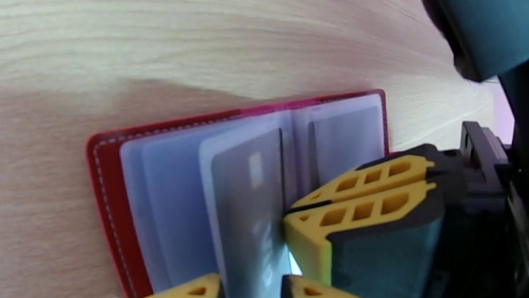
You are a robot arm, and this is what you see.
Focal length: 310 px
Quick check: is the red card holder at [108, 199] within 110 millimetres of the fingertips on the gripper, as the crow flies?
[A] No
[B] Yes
B
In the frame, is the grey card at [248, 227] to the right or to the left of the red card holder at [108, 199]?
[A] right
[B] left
A
